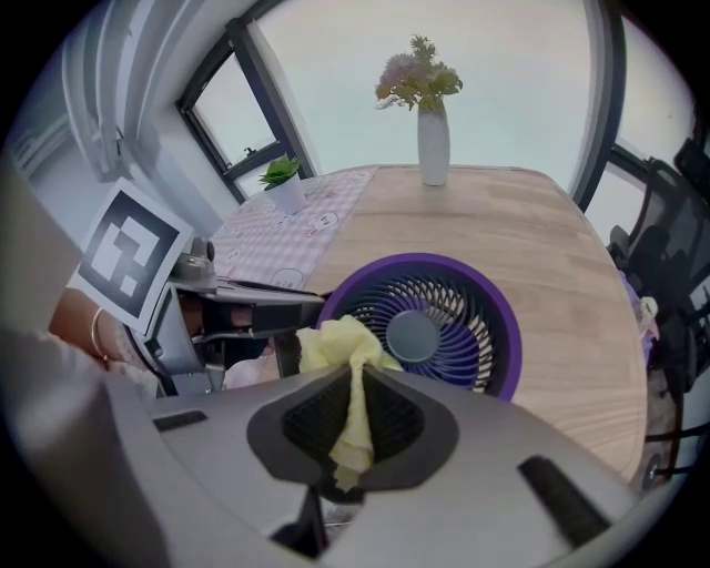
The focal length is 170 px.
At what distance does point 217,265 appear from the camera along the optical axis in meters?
0.446

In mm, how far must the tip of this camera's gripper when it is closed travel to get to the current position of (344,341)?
17

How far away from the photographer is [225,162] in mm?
1090

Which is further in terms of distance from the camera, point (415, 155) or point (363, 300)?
point (415, 155)

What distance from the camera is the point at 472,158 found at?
636 millimetres

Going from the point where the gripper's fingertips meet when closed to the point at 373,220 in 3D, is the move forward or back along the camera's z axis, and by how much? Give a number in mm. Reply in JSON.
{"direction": "forward", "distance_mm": 231}

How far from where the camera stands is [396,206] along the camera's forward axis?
13.63 inches

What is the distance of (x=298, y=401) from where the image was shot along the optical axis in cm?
6.0

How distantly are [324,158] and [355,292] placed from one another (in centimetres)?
117.7

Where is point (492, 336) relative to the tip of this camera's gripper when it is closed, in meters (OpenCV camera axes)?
(0.113, -0.011, 0.003)

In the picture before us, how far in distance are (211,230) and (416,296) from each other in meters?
2.180

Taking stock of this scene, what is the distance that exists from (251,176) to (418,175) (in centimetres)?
144.4

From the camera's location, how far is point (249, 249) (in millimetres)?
429

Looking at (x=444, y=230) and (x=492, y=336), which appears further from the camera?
(x=444, y=230)

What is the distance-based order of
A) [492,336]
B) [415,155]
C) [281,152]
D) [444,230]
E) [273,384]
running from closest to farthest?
[273,384] → [492,336] → [444,230] → [415,155] → [281,152]

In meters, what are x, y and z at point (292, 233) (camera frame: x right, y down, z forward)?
(-0.169, -0.129, 0.400)

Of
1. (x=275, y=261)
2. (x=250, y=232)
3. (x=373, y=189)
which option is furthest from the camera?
(x=250, y=232)

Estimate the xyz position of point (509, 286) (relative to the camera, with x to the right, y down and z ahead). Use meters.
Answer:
(0.207, 0.003, 0.184)

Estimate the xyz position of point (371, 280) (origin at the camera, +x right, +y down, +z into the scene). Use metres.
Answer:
(0.012, -0.004, 0.155)

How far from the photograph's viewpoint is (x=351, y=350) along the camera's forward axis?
4.58 inches

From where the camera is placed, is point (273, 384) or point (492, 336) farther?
point (492, 336)

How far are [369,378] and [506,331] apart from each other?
0.329 ft

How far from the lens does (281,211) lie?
0.510 m

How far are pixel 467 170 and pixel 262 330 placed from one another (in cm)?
59.9

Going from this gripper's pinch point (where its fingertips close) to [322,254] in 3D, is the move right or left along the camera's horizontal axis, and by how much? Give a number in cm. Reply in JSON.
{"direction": "left", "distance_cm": 6.4}

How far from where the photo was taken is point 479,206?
0.283 metres

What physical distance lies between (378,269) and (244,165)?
1.627 metres
